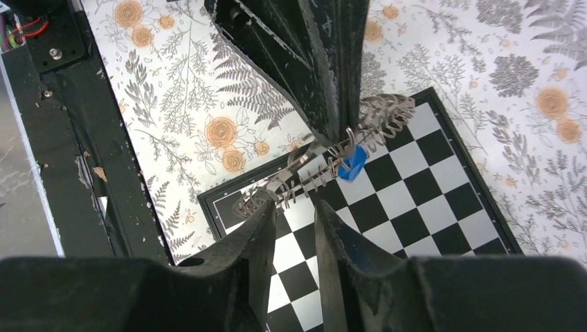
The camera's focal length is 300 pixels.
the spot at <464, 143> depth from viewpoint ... 37.7 cm
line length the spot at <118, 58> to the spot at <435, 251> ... 47.3 cm
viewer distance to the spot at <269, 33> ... 12.9 cm
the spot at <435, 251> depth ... 34.3 cm
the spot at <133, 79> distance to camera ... 39.7 cm
